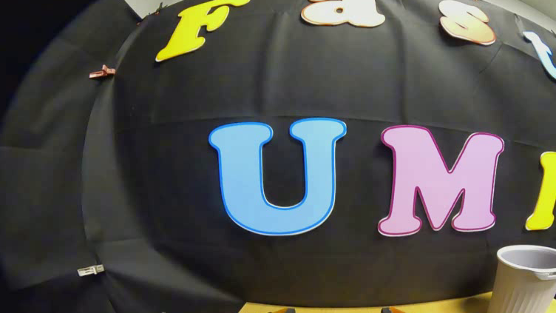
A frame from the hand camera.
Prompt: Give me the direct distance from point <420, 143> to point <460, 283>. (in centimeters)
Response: 47.5

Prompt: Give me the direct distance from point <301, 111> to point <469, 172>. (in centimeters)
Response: 40.2

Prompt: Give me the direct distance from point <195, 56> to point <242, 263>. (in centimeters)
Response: 62.9

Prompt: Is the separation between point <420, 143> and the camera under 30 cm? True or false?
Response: false

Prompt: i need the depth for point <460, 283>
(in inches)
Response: 16.3

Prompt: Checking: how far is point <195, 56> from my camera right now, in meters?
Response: 0.569

